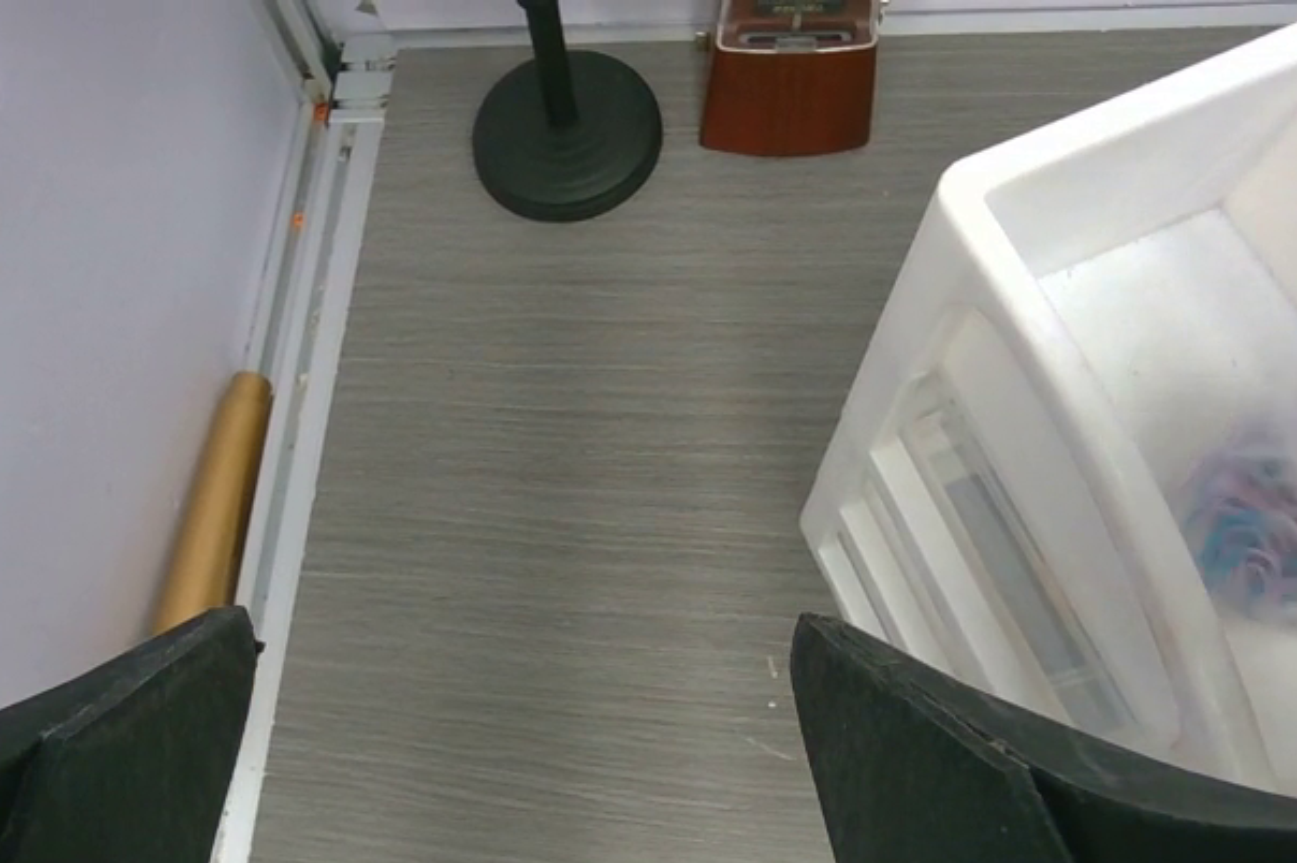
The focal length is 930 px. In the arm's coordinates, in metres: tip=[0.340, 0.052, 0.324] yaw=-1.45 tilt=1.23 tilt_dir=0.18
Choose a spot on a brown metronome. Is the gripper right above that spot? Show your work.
Brown metronome: at (791, 91)
Going straight down, the gripper lands at: (625, 779)
Gap right in the image ≈ 0.101 m
Gap up in the image ≈ 0.338 m
Image right, in the arm's axes = (cos(yaw), sin(yaw)) = (cos(-1.45), sin(-1.45)) = (0.121, -0.993)
Image up, in the arm's axes = (-sin(yaw), cos(yaw)) = (0.993, 0.121)
Move = gap right · image right + gap up · image up = 0.101 · (0.121, -0.993) + 0.338 · (0.993, 0.121) = (0.348, -0.059) m
Goal = tip + move = (0.340, 0.052) + (0.348, -0.059) = (0.688, -0.007) m
Distance to move = √(0.348² + (-0.059)²) = 0.353 m
Lined up (within 0.02 m)? 0.353 ≥ 0.02, so no
